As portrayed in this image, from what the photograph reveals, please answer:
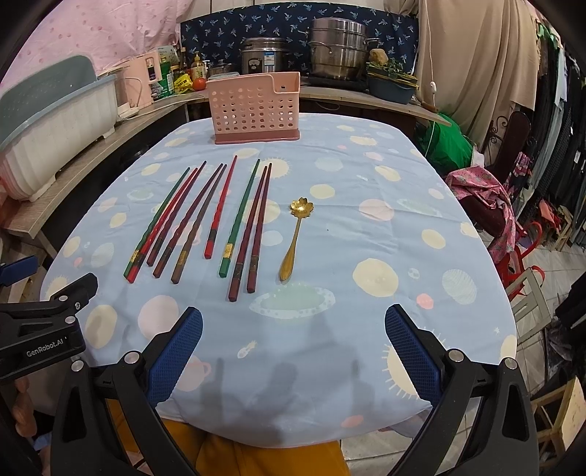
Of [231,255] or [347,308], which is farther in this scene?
[231,255]

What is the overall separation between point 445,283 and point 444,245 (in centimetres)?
6.1

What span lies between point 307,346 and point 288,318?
30mm

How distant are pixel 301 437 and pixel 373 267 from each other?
174 mm

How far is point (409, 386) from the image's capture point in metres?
0.144

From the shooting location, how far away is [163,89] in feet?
2.365

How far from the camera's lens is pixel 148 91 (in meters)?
0.617

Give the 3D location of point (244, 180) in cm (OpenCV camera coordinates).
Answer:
(-7.7, -10.1, 33.4)

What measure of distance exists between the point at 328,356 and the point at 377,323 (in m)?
0.054

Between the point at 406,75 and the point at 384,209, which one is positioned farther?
the point at 406,75

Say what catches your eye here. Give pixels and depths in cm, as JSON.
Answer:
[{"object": "gold flower-headed spoon", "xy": [296, 238], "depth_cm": 25.2}, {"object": "pink perforated utensil holder", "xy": [256, 108], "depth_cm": 38.3}, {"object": "rice cooker", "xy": [266, 58], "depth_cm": 80.5}, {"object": "blue dotted tablecloth", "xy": [385, 205], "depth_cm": 29.2}]

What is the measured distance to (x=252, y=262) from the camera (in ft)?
0.728

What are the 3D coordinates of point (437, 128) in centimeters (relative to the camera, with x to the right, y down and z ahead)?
(68.3, -56.4, 82.0)

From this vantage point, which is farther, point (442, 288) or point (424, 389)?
point (442, 288)

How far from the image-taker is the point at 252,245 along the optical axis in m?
0.246

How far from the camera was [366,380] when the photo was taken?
0.495ft

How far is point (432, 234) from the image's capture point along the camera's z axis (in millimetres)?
257

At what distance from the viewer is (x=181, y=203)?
0.970 feet
